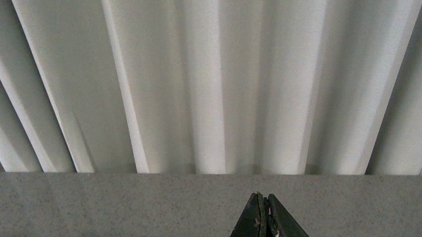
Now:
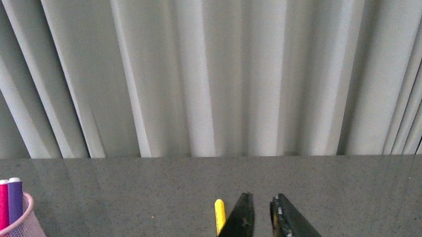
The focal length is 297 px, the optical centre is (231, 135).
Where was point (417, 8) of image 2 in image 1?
out of view
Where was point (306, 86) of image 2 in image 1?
[336, 94]
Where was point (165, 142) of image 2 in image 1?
[165, 154]
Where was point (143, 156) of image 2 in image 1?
[139, 172]
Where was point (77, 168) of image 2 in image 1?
[60, 186]
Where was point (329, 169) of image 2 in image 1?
[361, 194]
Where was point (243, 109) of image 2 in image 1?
[259, 118]
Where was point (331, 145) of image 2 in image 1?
[362, 164]
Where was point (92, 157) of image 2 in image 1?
[79, 171]
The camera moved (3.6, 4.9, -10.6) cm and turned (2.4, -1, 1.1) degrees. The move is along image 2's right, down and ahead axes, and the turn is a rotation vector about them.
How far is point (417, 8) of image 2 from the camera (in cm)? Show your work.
Same point in image 1: out of view, so can't triangulate
Depth by eye ≈ 48.0 cm
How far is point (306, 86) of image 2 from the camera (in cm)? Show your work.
Same point in image 1: (336, 94)
Lens distortion: small
With the camera's turn undone = (336, 94) rotated by (-2.4, 1, -1.1) degrees = (341, 104)
Parallax in x = 341 - 306 = 35 px
Pixels from centre = 341 - 231 = 110 px
Depth = (focal length × move right - pixels from centre × move ahead) / parallax = (297 × 3.6 - 110 × (-10.6)) / 35 = (1069.2 - (-1166)) / 35 = 2235.2 / 35 = 63.9 cm
